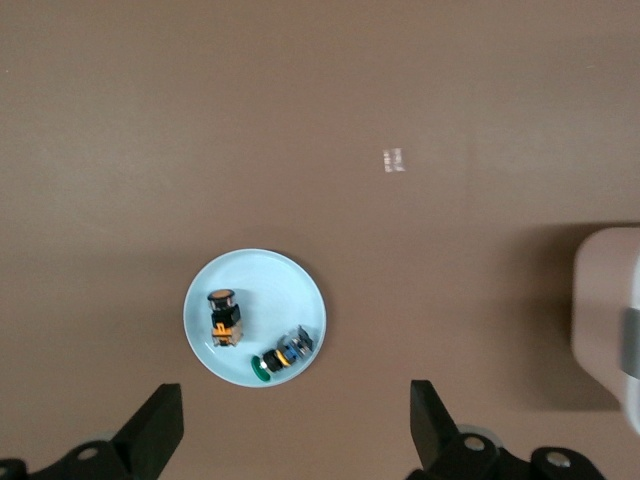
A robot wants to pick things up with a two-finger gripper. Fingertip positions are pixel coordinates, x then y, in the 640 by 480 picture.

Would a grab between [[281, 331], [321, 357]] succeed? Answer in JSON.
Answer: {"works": true}

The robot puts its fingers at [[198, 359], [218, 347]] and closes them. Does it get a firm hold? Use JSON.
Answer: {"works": true}

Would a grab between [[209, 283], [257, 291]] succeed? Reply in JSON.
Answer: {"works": false, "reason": "slips"}

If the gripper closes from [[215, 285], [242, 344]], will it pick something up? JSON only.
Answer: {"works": true}

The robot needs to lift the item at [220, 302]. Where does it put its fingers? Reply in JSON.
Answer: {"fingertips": [[209, 320], [248, 312]]}

